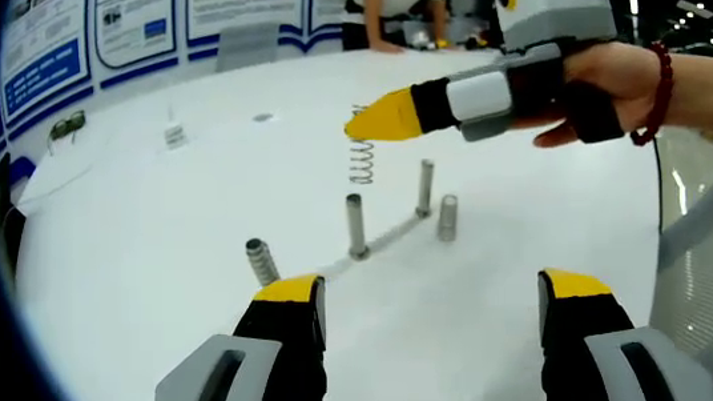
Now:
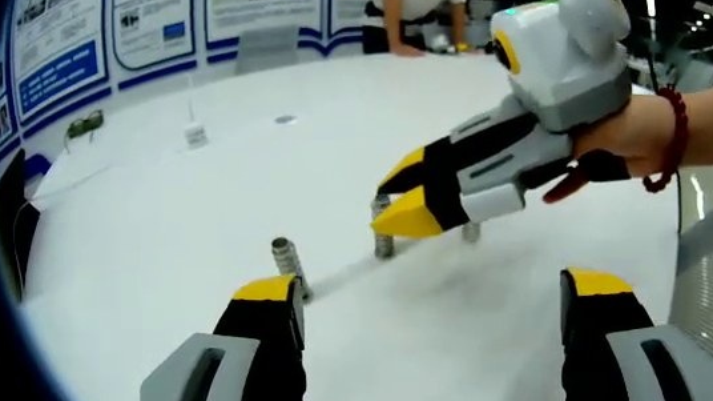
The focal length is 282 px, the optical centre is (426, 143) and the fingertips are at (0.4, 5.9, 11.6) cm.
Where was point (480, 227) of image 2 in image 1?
[456, 226]
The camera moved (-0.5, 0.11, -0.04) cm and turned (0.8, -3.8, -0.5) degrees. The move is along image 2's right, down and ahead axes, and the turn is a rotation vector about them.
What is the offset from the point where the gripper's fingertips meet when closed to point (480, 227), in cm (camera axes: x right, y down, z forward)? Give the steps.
In image 1: (456, 226)
Lens distortion: small
Corrected for the turn = (456, 226) rotated by (-0.8, 3.8, 0.5) degrees = (474, 231)
Shift in x = 474 - 480 = -6 px, too small to triangulate
Depth by eye: about 25.7 cm
Right of the camera: about 5.2 cm
Down from the camera: about 7.9 cm
From the fingertips = (right, down, depth) - fingertips = (5.2, 7.9, 25.7) - (0.4, 5.9, 11.6) = (4.8, 2.0, 14.1) cm
Between the fingers? no
